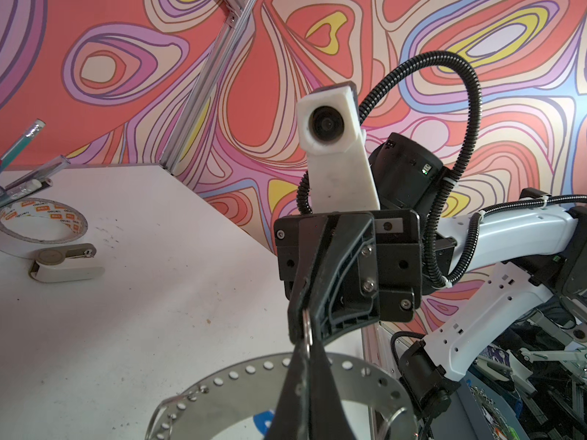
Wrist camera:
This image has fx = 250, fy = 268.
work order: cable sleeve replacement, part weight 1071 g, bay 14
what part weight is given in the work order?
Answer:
the part weight is given as 1071 g.
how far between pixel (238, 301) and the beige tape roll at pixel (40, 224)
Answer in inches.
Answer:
I'd say 12.1 in.
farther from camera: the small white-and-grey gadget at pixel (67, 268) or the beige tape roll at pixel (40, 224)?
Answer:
I'd go with the beige tape roll.
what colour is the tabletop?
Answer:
the tabletop is white.
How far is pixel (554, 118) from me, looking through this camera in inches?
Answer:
It's 21.7 in away.
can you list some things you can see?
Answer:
robot arm, tape roll, pencil, table, patterned backdrop, metal rim with holes
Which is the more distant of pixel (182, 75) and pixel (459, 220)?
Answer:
Pixel (182, 75) lies farther out.
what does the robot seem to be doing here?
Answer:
gripping a metal strainer-like object
